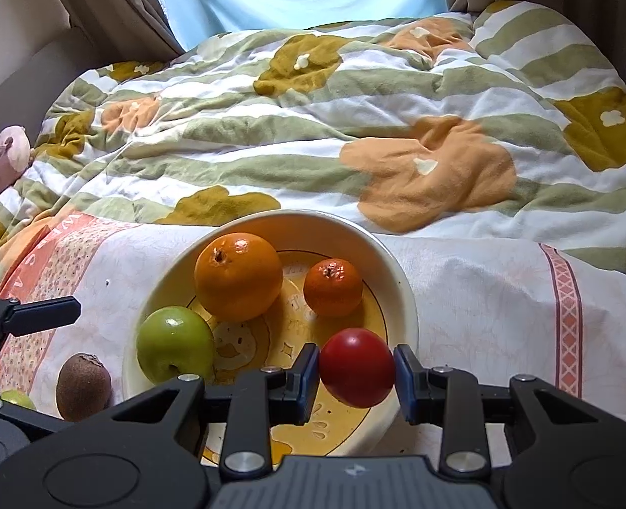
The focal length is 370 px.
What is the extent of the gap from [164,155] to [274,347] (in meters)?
0.74

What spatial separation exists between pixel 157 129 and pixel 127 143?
92 millimetres

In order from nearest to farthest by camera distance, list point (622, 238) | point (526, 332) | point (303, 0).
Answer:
1. point (526, 332)
2. point (622, 238)
3. point (303, 0)

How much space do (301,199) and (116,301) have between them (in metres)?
0.34

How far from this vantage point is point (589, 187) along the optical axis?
1.416 feet

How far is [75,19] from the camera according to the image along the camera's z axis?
119.8 centimetres

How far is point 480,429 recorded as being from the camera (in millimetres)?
64

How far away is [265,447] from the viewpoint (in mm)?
63

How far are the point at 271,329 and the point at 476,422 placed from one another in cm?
19.2

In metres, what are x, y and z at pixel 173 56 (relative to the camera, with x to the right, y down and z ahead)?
(-0.613, -0.838, 1.369)

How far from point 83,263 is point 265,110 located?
53.3 centimetres

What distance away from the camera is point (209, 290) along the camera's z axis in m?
0.23

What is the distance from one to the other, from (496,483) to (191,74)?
1313 mm

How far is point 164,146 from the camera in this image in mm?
830

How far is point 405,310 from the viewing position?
0.641ft

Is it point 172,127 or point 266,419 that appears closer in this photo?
point 266,419

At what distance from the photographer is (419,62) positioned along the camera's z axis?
70.7cm

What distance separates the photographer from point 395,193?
528 millimetres

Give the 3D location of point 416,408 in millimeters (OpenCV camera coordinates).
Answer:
(27, 42, 93)

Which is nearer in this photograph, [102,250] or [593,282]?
[593,282]

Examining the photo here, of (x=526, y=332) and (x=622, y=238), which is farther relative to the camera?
(x=622, y=238)

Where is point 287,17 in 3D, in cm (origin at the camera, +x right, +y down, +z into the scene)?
(-11.9, -90.4, 123.2)

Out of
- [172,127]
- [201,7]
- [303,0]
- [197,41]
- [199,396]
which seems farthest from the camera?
[197,41]
